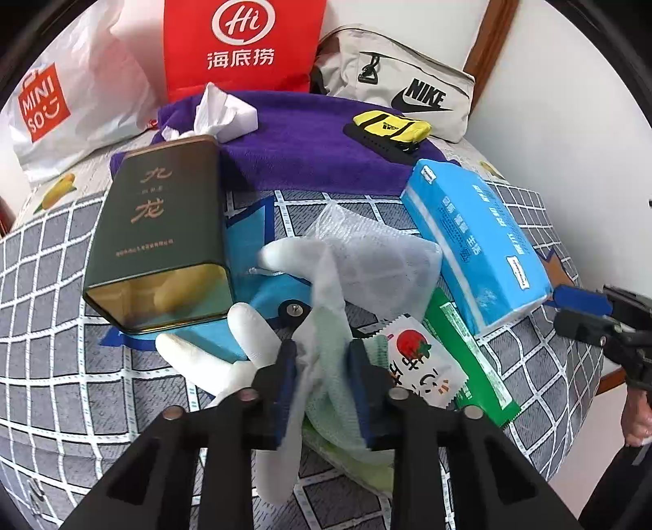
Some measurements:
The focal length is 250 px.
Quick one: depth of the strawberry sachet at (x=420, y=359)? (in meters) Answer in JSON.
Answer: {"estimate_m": 0.132}
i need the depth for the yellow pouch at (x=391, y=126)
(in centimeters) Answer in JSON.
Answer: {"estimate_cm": 29.2}
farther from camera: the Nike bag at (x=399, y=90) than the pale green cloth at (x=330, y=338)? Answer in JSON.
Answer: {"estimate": true}
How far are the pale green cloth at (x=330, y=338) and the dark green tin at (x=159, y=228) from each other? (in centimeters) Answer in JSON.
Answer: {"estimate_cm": 9.7}
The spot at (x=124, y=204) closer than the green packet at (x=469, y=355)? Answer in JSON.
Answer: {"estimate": true}
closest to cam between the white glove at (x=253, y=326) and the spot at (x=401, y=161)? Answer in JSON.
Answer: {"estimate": "white glove at (x=253, y=326)"}
